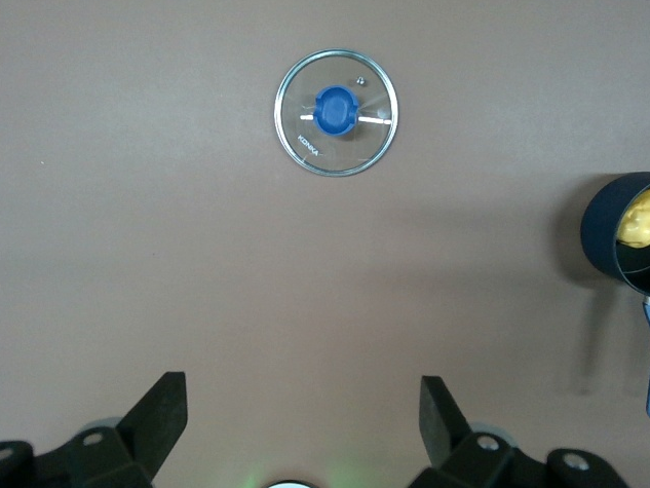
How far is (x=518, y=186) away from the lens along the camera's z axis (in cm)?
57.6

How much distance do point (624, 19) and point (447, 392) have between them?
64.1cm

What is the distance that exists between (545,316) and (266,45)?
22.75 inches

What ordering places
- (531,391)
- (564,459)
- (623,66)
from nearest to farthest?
(564,459) < (623,66) < (531,391)

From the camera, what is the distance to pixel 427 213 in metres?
0.586

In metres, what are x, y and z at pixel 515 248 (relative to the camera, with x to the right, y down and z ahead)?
(0.287, 0.006, 0.593)

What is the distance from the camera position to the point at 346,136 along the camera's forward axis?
567mm

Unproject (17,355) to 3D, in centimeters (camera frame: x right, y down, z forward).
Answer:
(-50.0, 18.2, 64.6)

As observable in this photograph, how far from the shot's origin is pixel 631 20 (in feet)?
1.738

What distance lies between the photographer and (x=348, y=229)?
1.947 ft

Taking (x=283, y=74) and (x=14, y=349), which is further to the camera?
(x=14, y=349)

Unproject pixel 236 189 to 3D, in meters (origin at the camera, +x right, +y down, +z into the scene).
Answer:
(-0.129, -0.080, 0.586)

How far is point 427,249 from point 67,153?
54.9cm

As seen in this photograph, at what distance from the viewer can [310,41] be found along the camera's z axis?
545 millimetres

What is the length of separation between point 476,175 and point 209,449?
0.621m

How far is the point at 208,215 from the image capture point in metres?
0.594

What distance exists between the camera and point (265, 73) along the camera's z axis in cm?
55.4

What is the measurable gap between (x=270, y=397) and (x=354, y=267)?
258 millimetres

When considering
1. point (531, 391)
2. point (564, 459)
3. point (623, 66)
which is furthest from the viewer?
point (531, 391)

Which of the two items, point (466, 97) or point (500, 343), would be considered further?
point (500, 343)

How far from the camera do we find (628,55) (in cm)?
53.8

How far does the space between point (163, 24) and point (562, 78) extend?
553mm

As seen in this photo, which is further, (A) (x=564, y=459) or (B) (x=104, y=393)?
(B) (x=104, y=393)
